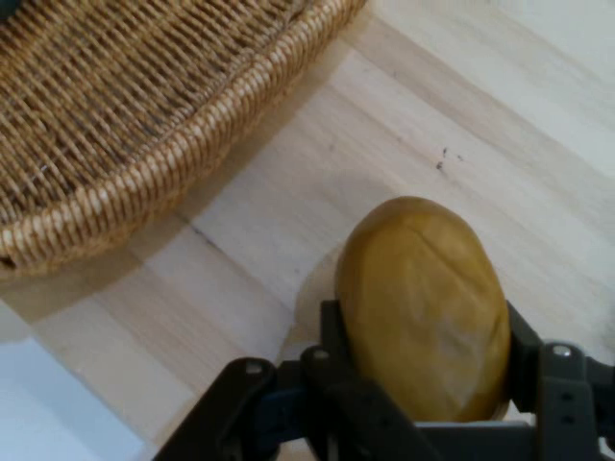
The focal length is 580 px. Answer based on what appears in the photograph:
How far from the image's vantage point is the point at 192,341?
222mm

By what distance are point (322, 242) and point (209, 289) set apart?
0.050 m

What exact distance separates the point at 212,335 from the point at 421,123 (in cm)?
13.4

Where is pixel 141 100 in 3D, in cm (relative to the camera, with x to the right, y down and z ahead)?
(-7.3, -5.7, 25.5)

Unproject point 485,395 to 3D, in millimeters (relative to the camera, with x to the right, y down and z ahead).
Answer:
(44, 41, 144)

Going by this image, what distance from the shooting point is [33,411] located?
0.209m

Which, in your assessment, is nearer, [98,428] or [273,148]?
[98,428]

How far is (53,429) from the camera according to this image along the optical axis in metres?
0.207

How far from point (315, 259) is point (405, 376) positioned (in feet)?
0.323

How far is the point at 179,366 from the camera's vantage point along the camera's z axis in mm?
218

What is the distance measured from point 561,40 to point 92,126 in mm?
229

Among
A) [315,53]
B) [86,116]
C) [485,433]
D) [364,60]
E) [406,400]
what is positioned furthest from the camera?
[364,60]

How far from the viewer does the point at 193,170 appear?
0.181 m

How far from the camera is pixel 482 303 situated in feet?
0.502

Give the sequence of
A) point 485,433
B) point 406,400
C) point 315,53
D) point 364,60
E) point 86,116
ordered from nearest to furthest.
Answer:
point 485,433 < point 406,400 < point 315,53 < point 86,116 < point 364,60

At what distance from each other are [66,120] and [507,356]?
197 mm

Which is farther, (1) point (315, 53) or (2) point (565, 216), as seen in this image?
(2) point (565, 216)

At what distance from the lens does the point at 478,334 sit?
5.84 inches

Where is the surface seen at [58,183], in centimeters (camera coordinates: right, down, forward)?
(-10.1, -1.9, 23.8)

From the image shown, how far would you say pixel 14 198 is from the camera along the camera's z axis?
233 mm

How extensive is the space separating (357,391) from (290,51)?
0.380 ft

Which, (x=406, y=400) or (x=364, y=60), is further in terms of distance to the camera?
(x=364, y=60)

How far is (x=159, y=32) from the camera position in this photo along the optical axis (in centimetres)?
26.7
